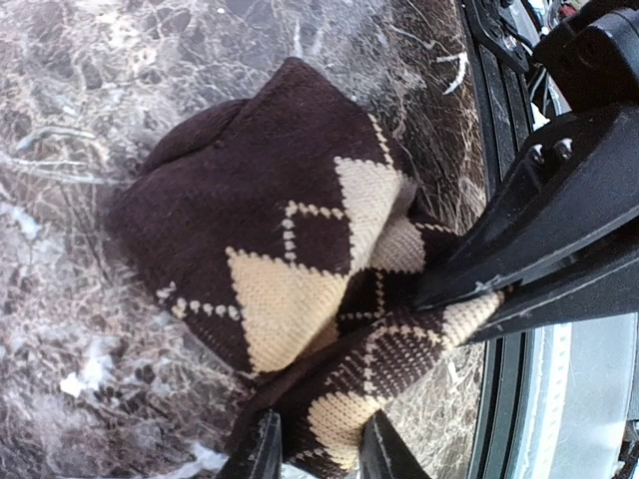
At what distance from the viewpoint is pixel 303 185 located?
0.09 meters

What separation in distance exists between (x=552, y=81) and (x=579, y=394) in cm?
30.3

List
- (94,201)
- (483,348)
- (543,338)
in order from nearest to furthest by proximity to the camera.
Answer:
(94,201) → (483,348) → (543,338)

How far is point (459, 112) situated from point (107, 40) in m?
0.17

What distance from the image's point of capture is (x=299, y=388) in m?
0.09

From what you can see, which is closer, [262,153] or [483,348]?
[262,153]

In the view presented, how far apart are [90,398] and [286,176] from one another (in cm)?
8.3

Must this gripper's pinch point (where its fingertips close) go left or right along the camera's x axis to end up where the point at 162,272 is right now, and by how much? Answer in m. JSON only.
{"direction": "left", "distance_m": 0.039}

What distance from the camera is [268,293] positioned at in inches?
3.33

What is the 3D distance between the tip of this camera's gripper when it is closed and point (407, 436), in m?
0.06

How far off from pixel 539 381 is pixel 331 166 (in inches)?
7.99

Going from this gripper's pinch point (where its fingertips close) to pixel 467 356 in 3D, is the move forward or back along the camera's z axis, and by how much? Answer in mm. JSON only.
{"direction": "forward", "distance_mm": 57}

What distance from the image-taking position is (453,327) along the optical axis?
7.8cm

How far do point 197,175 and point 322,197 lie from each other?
3.3cm

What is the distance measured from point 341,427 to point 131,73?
0.12 m

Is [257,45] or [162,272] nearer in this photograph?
[162,272]

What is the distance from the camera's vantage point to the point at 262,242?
3.34 inches

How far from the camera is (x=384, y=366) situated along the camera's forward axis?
3.18 inches

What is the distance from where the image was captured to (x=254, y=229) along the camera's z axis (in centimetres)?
8.5

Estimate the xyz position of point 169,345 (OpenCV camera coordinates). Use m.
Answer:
(-0.040, 0.030, 0.089)

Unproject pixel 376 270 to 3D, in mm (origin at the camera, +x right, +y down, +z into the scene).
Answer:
(20, 9, 102)

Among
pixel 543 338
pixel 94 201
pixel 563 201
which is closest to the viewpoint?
pixel 563 201

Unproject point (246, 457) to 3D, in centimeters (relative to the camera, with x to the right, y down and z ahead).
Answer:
(-1.4, 4.6, 6.2)

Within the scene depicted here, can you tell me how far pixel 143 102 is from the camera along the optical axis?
9.2cm

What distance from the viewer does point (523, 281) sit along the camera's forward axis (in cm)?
7.3

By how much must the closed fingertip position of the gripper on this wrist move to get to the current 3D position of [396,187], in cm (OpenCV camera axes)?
(2.2, -6.7, 0.4)

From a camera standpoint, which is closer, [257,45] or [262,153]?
[262,153]
